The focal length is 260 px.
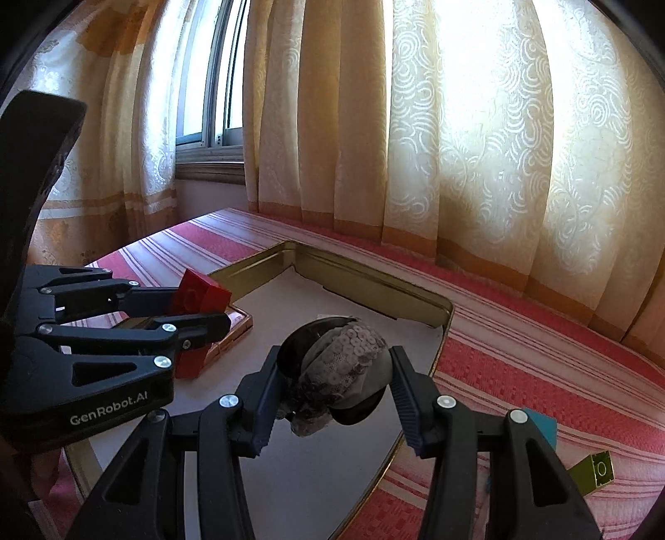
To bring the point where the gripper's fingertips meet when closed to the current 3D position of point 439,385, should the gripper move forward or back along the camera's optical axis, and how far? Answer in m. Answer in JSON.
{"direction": "forward", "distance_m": 0.066}

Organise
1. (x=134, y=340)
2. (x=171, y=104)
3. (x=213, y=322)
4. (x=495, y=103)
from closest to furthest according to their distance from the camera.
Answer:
(x=134, y=340) < (x=213, y=322) < (x=495, y=103) < (x=171, y=104)

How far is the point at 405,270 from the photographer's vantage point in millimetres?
368

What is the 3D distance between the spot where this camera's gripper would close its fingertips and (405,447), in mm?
90

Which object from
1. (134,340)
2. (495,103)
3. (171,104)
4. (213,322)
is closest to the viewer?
(134,340)

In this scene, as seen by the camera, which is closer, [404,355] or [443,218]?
[404,355]

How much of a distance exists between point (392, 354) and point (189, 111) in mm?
1141

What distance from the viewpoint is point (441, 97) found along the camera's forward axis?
0.277m

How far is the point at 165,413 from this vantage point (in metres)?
0.064

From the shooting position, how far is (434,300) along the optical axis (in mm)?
223

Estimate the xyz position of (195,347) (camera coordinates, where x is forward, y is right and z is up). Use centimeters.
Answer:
(11.5, -7.3, -3.2)

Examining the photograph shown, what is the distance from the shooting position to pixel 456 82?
0.257 metres

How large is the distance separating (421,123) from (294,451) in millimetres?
384

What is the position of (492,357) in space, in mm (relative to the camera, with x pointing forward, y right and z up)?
(223, 164, -75)

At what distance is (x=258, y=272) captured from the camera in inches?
10.59

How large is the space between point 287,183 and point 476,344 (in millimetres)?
422

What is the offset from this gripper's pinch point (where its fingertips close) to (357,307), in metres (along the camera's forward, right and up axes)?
(0.140, 0.022, 0.014)

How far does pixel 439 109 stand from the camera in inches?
11.03

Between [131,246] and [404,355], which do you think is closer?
[404,355]

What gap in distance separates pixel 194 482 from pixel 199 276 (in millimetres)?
130

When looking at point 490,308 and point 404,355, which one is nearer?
point 404,355

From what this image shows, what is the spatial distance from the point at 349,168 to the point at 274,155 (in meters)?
0.167

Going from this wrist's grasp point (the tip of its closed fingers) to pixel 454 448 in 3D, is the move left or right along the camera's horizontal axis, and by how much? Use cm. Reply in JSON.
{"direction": "right", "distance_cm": 2.9}

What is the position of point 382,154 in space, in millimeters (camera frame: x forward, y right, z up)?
(347, 70, 201)

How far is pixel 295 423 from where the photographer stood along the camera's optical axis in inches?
3.90

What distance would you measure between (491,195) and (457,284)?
0.463 feet

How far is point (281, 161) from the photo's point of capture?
44.1 centimetres
